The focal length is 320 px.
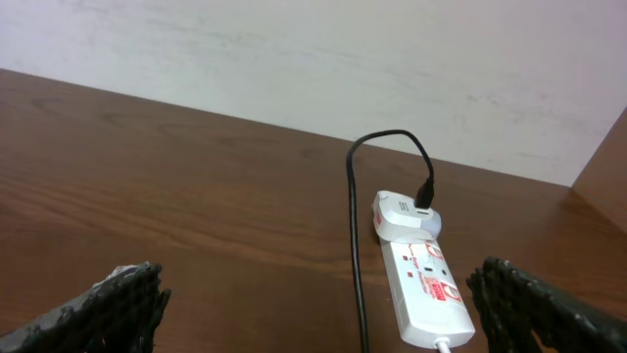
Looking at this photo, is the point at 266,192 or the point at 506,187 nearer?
the point at 266,192

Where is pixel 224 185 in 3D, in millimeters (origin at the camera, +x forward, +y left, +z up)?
(414, 112, -14)

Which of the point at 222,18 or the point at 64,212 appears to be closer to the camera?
the point at 64,212

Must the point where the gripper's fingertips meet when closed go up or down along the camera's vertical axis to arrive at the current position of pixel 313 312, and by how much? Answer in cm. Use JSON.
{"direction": "down", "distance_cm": 8.4}

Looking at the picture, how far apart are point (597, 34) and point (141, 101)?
2.617 ft

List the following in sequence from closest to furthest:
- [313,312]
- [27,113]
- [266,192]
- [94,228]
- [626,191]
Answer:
1. [313,312]
2. [94,228]
3. [266,192]
4. [27,113]
5. [626,191]

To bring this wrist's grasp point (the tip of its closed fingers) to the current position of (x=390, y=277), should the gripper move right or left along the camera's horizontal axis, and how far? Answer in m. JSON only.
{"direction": "right", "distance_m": 0.081}

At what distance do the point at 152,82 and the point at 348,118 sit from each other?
375mm

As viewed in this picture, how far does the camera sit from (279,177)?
45.3 centimetres

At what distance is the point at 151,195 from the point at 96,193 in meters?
0.06

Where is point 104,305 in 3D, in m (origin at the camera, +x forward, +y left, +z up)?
(0.071, 0.046, -0.029)

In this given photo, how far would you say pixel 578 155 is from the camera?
0.62 m

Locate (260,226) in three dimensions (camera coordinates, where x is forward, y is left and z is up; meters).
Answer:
(0.358, 0.057, -0.058)

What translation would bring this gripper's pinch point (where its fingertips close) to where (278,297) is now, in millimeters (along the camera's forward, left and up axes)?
(188, 28, -74)

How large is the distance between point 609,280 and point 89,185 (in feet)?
2.15

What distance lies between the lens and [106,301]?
72mm

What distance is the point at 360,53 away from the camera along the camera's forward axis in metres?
0.55

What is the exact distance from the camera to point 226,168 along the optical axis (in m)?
0.45

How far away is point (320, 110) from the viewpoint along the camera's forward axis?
1.983 ft

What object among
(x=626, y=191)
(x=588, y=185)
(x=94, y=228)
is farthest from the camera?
(x=588, y=185)

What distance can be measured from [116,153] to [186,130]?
119 millimetres

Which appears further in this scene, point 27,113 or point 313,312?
point 27,113

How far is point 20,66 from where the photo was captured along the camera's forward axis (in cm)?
59.1

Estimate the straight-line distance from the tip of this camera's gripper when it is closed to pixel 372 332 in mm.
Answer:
208

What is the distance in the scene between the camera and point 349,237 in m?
0.37

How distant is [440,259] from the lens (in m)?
0.34

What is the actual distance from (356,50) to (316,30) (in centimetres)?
7.5
